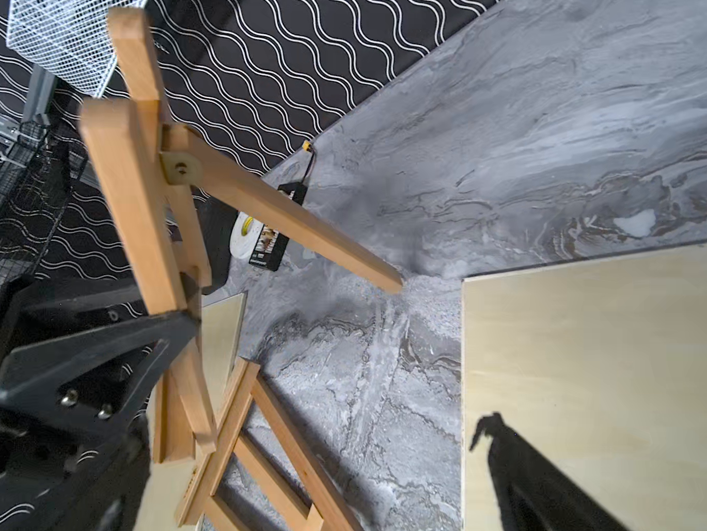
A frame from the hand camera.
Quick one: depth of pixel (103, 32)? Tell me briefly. The scene depth at pixel (103, 32) is 37.9 centimetres.
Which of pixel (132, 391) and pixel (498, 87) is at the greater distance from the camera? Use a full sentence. Looking at pixel (132, 391) and pixel (498, 87), the one further back is pixel (498, 87).
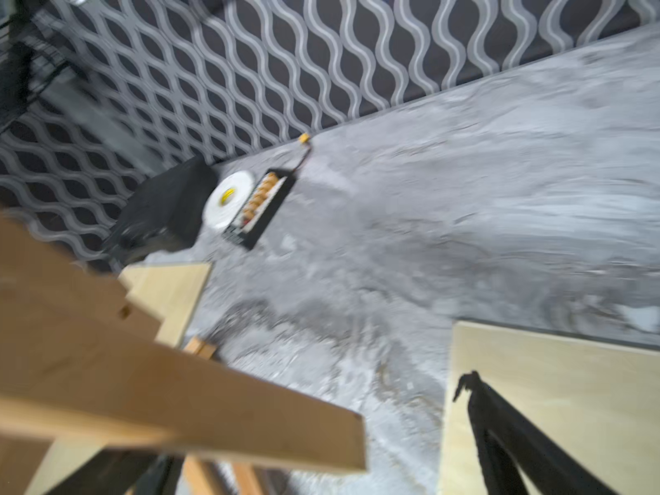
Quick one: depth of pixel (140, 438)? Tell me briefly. The scene depth at pixel (140, 438) is 6.4 centimetres.
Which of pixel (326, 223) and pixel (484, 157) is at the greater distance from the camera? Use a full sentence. Looking at pixel (326, 223) and pixel (484, 157), the one further back is pixel (326, 223).
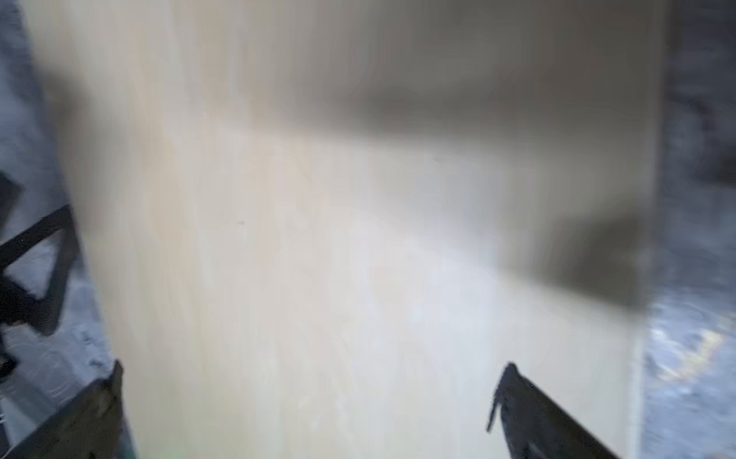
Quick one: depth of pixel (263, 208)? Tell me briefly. The scene depth at pixel (263, 208) is 17.1 centimetres.
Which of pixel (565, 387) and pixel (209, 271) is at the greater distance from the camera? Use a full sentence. Looking at pixel (565, 387) and pixel (209, 271), the one further back is pixel (209, 271).
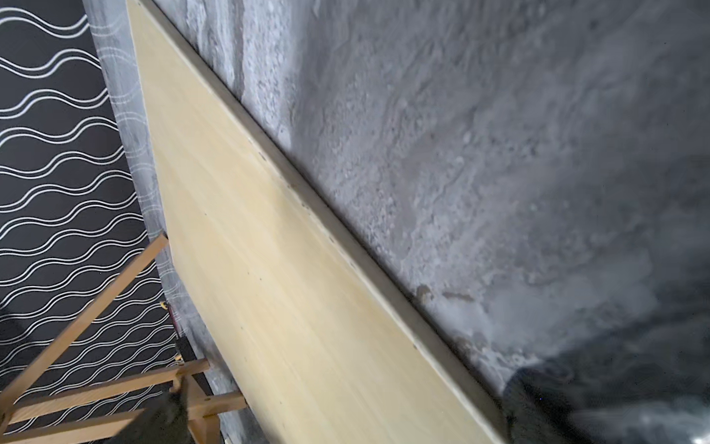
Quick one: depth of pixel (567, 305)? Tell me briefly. The scene depth at pixel (567, 305) is 7.3 centimetres.
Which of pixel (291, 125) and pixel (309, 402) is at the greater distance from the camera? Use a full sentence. Looking at pixel (291, 125) and pixel (309, 402), the one further back is pixel (309, 402).
